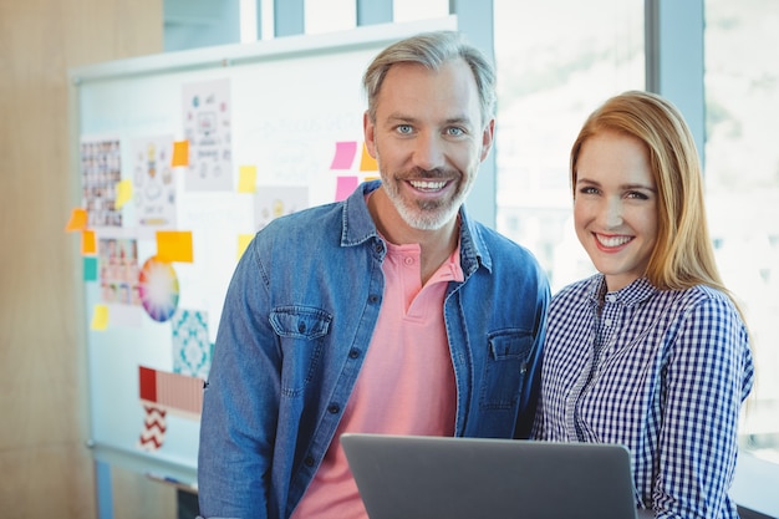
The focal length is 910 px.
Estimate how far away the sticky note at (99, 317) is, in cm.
360.2
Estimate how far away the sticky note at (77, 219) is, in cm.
362.7
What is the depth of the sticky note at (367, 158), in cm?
272.1
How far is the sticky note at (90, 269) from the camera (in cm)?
361.7
